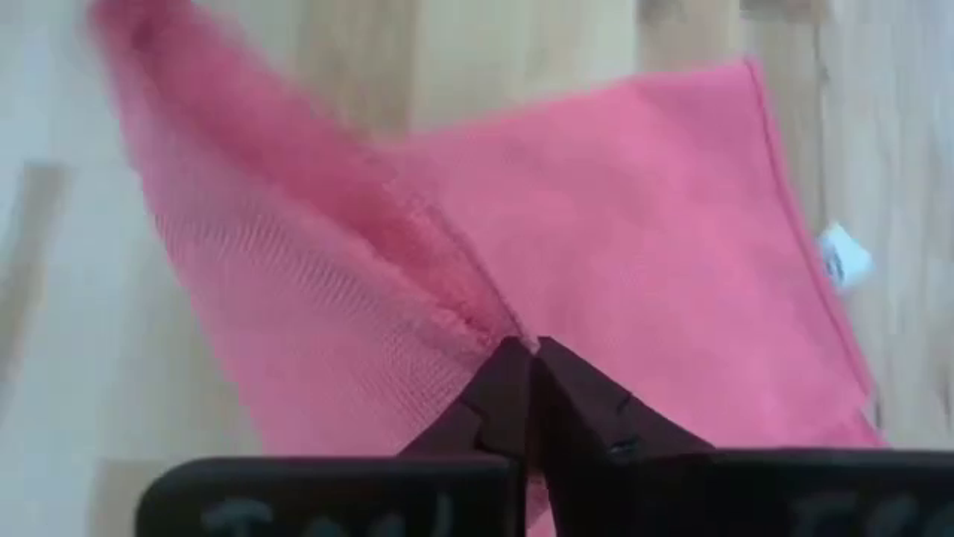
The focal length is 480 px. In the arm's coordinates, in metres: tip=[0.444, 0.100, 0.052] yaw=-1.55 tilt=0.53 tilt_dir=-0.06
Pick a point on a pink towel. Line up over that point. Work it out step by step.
Pink towel: pixel (585, 221)
Where the gripper would land: (499, 353)
Gap right in the image ≈ 0.030 m
Gap up in the image ≈ 0.047 m
Image right, in the arm's axes = (cos(yaw), sin(yaw)) = (cos(-1.55), sin(-1.55)) = (0.021, -1.000)
Image up, in the arm's axes = (-sin(yaw), cos(yaw)) = (1.000, 0.021)
Move = gap right · image right + gap up · image up = 0.030 · (0.021, -1.000) + 0.047 · (1.000, 0.021) = (0.048, -0.029) m
Goal = tip + move = (0.444, 0.100) + (0.048, -0.029) = (0.492, 0.071) m
Length of the move = √(0.048² + (-0.029)²) = 0.056 m
Already lined up (within 0.02 m)? 0.056 ≥ 0.02, so no
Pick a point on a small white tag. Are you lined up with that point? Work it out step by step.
Small white tag: pixel (850, 263)
Where the gripper would land: (499, 353)
Gap right in the image ≈ 0.135 m
Gap up in the image ≈ 0.035 m
Image right, in the arm's axes = (cos(yaw), sin(yaw)) = (cos(-1.55), sin(-1.55)) = (0.021, -1.000)
Image up, in the arm's axes = (-sin(yaw), cos(yaw)) = (1.000, 0.021)
Move = gap right · image right + gap up · image up = 0.135 · (0.021, -1.000) + 0.035 · (1.000, 0.021) = (0.038, -0.134) m
Goal = tip + move = (0.444, 0.100) + (0.038, -0.134) = (0.482, -0.034) m
Length of the move = √(0.038² + (-0.134)²) = 0.139 m
Lined up (within 0.02 m)? 0.139 ≥ 0.02, so no
